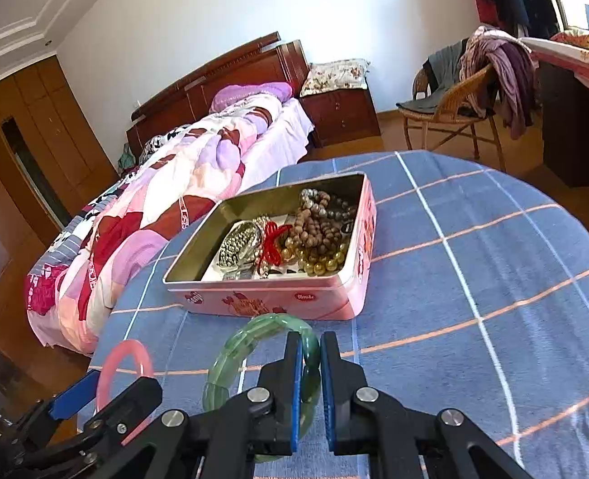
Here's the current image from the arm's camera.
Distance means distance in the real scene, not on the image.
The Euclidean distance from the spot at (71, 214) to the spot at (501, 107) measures 360.5cm.
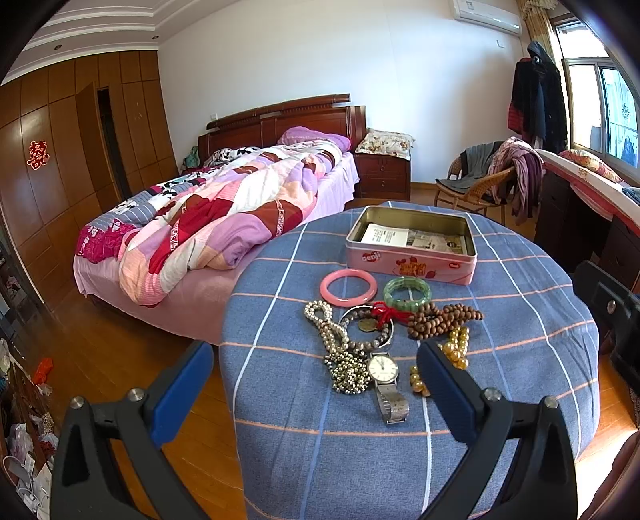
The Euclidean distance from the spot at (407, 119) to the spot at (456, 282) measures 236.5cm.
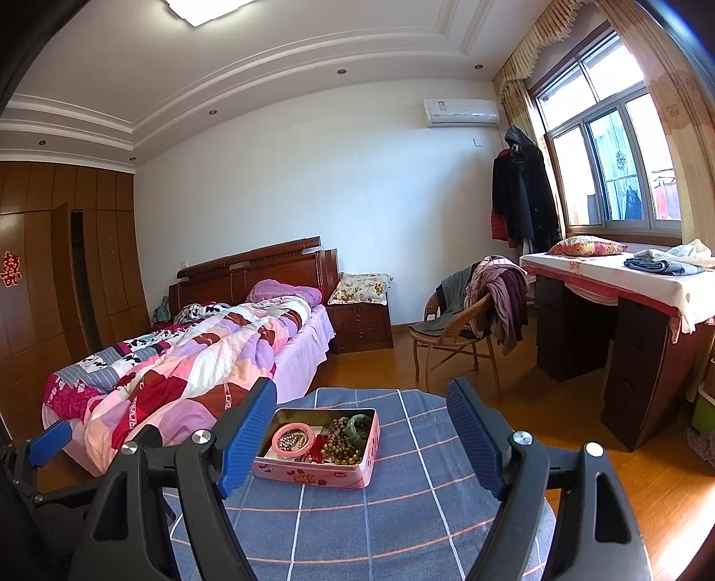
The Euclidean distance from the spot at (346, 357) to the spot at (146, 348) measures 157.2cm.
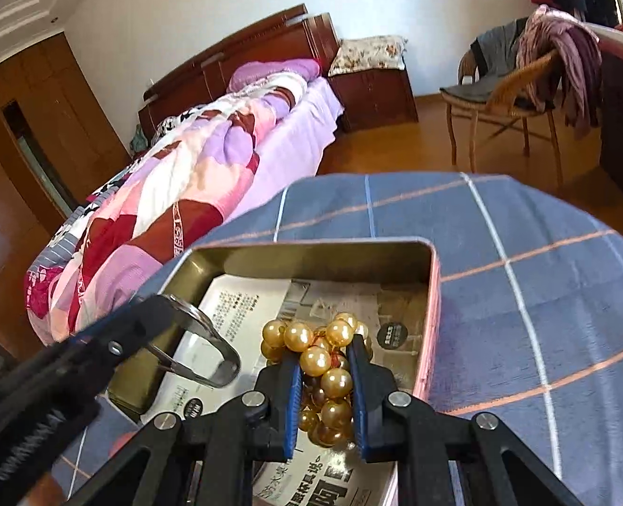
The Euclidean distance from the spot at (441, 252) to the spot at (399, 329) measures 6.5cm.
